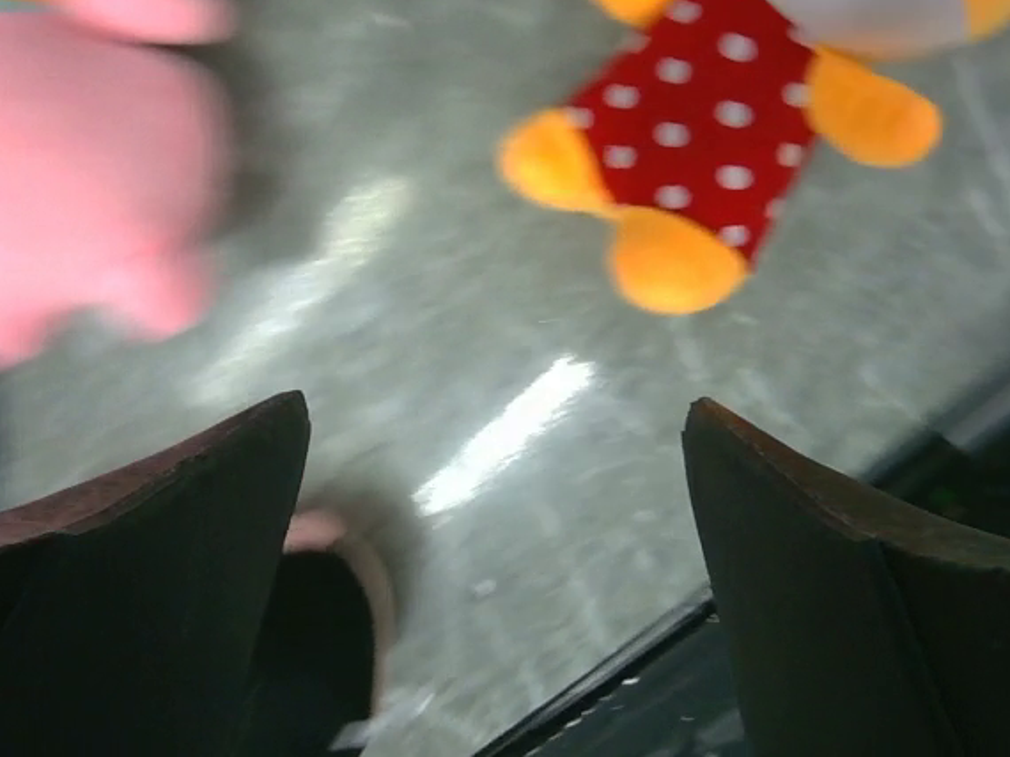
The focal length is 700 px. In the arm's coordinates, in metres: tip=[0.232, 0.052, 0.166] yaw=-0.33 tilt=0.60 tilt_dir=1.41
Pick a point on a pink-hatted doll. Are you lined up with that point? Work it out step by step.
Pink-hatted doll: at (84, 144)
Going straight down, the gripper lands at: (550, 267)
Error right in the image ≈ -0.145 m
Error up in the image ≈ 0.054 m
Image right, in the arm's axes = (cos(yaw), sin(yaw)) = (cos(-0.33), sin(-0.33)) = (0.946, -0.324)
Image up, in the arm's axes = (-sin(yaw), cos(yaw)) = (0.324, 0.946)
Move = error right * image right + error up * image up = -0.145 * (0.946, -0.324) + 0.054 * (0.324, 0.946) = (-0.120, 0.098) m
Goal = tip + move = (0.232, 0.052) + (-0.120, 0.098) = (0.112, 0.150) m
Distance to move = sqrt((-0.120)^2 + 0.098^2) = 0.155 m
Lined up (within 0.02 m)? 0.155 >= 0.02, so no
